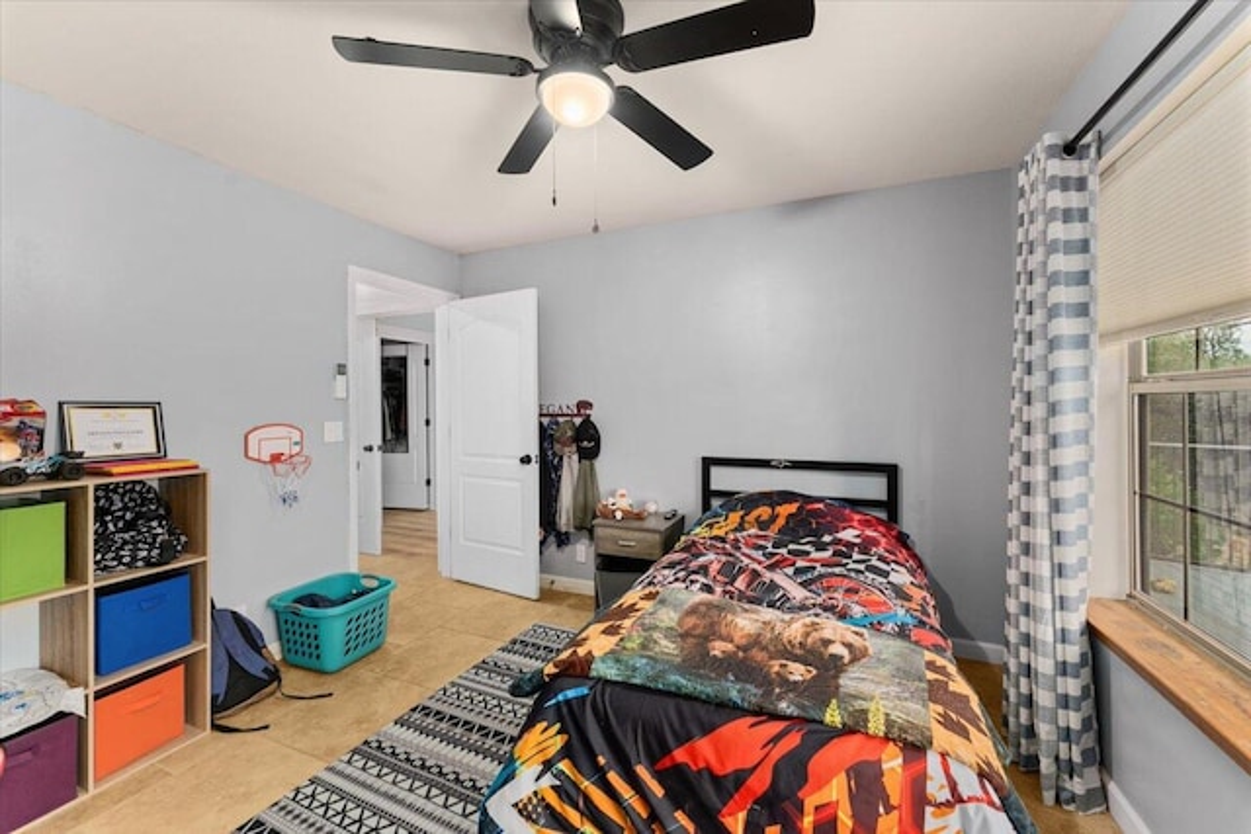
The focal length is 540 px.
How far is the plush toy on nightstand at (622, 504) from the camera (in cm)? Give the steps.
Endpoints: (596, 513), (648, 513)
True span ≈ 32.8 cm
Span in pixels = 648 - 596 = 52 px
Distance = focal length × true span / span in pixels = 540 × 32.8 / 52 = 340.6 cm
